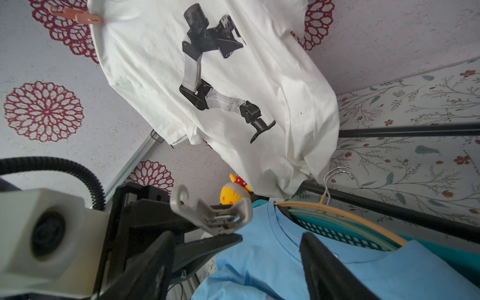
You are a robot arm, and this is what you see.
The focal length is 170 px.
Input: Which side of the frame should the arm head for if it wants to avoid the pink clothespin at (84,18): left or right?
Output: right
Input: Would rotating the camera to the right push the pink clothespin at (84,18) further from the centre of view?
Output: yes
